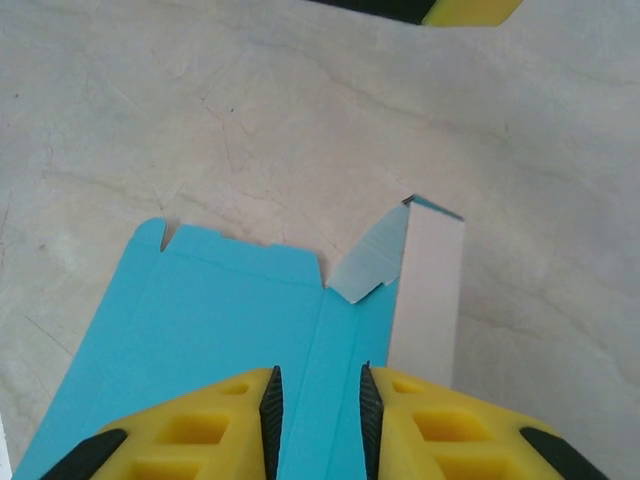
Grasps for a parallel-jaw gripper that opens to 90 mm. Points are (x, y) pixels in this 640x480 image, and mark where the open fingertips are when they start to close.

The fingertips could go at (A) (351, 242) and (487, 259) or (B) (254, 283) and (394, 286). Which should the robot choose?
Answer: A

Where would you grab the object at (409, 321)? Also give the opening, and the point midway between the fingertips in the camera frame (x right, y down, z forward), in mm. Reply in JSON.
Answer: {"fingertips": [[351, 306], [483, 309]], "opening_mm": 57, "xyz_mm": [45, 29, 171]}

